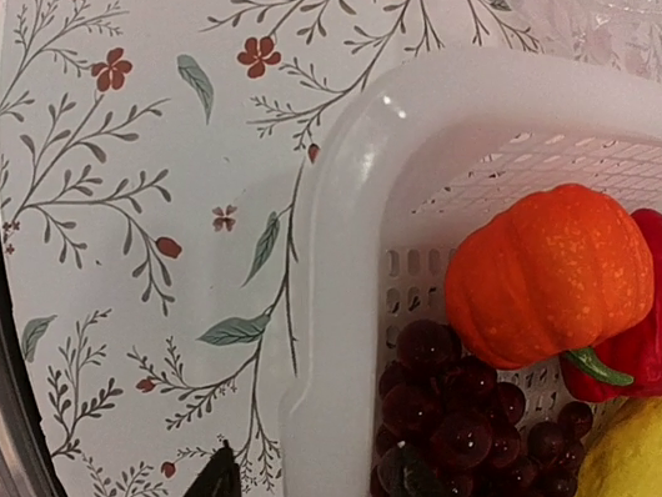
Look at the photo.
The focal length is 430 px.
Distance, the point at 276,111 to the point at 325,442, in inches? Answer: 5.2 inches
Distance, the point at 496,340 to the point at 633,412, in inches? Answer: 5.1 inches
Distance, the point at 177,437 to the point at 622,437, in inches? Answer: 8.6 inches
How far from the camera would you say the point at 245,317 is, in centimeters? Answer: 17.0 centimeters
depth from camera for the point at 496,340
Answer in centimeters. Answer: 12.6 centimeters
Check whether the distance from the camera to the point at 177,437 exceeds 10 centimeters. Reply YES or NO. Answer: YES
